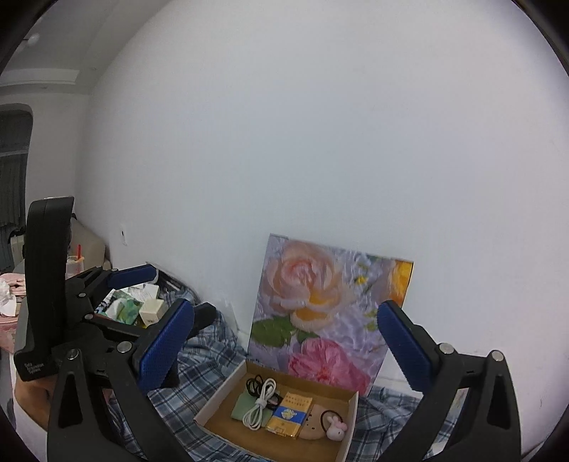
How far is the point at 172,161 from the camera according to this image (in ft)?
2.057

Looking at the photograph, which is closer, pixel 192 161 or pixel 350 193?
pixel 350 193

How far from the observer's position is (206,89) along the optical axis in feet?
1.715

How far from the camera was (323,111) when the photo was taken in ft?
1.278

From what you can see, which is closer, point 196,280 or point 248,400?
point 248,400

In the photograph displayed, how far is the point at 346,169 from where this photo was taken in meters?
0.389

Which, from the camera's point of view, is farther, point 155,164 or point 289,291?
point 155,164

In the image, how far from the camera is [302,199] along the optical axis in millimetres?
440

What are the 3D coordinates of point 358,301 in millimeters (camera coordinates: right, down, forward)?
(139, 120, 370)

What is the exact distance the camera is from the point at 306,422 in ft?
0.904

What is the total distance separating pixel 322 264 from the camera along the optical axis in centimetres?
41.2

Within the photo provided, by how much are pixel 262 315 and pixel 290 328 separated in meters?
0.071

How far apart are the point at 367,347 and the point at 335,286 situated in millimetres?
135

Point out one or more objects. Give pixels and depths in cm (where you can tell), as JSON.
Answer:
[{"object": "coiled white cable", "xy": [261, 400]}, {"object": "green pouch", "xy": [242, 405], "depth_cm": 31.1}, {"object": "blue plaid cloth", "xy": [206, 366], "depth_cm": 39.5}, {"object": "shallow cardboard box", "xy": [350, 421]}, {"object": "rose-print board", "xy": [331, 313], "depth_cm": 39.2}]

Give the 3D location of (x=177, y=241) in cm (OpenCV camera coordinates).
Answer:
(-33.9, 1.5, 65.4)

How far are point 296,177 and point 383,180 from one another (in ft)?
0.585

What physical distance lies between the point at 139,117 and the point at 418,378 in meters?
1.121

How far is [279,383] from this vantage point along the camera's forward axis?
377 millimetres
